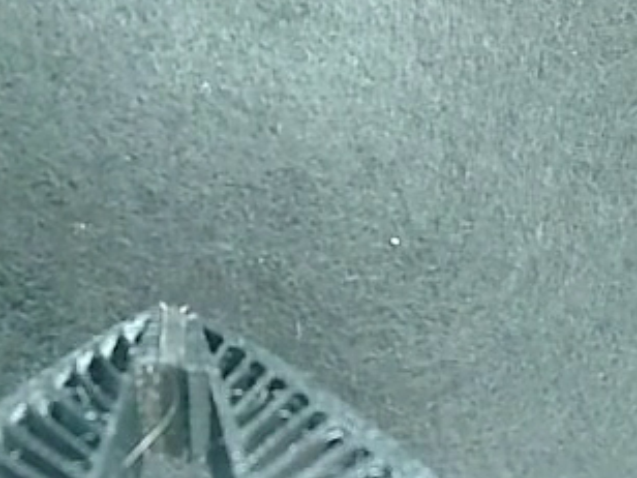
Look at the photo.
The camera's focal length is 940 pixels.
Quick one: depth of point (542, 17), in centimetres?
18.7 centimeters
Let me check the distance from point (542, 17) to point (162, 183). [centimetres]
8.4 centimeters
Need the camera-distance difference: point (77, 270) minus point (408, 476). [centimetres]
4.9 centimeters
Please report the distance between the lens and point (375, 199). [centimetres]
16.8 centimeters
